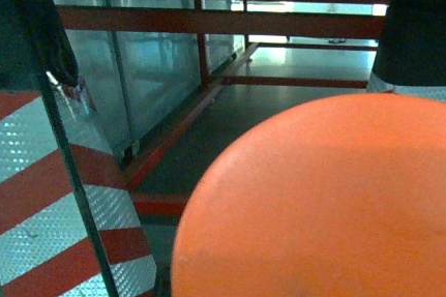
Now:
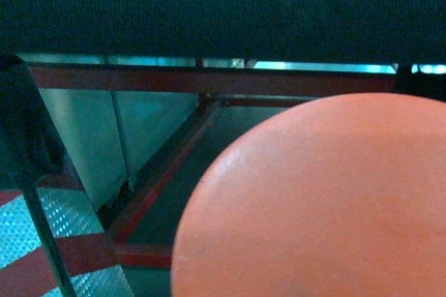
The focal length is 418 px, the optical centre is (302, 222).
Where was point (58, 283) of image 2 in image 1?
[72, 188]
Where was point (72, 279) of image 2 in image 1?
[85, 187]
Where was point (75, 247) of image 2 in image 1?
[87, 157]
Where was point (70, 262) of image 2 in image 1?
[84, 169]
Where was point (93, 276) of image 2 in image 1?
[104, 192]
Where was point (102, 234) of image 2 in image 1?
[112, 157]
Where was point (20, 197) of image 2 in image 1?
[38, 98]
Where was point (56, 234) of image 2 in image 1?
[71, 140]
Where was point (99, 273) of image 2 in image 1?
[110, 191]
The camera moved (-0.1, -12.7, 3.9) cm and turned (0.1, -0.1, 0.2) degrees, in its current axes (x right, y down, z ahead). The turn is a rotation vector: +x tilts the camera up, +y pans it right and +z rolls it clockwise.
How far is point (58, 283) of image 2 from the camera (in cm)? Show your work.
Match in image 1: (72, 188)
Lens distortion: small
With the camera's turn undone = (72, 188) rotated by (-0.1, 0.1, -0.2) degrees = (73, 190)
Parallax in y = 190 - 283 = -93 px
Pixels from centre = 190 - 222 = -32 px
Depth = (focal length · move down - pixels from centre · move ahead) / parallax = (418 · (-12.7) - (-32) · 3.9) / (-93) = (-5308.6 - (-124.8)) / (-93) = -5183.8 / (-93) = 55.7 cm
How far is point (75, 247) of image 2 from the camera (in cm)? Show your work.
Match in image 1: (87, 157)
Lens distortion: small
With the camera's turn undone = (87, 157) rotated by (-0.1, 0.1, -0.2) degrees = (88, 159)
Parallax in y = 159 - 247 = -88 px
Pixels from centre = 159 - 222 = -63 px
Depth = (focal length · move down - pixels from centre · move ahead) / parallax = (418 · (-12.7) - (-63) · 3.9) / (-88) = (-5308.6 - (-245.7)) / (-88) = -5062.9 / (-88) = 57.5 cm
